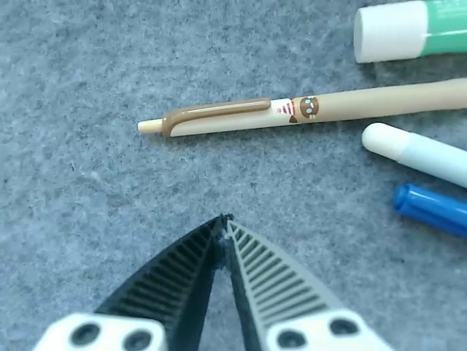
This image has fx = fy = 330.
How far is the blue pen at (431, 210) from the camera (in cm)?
12.4
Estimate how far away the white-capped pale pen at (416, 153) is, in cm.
13.0
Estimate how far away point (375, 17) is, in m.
0.127
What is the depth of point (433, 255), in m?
0.129
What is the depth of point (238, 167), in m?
0.146
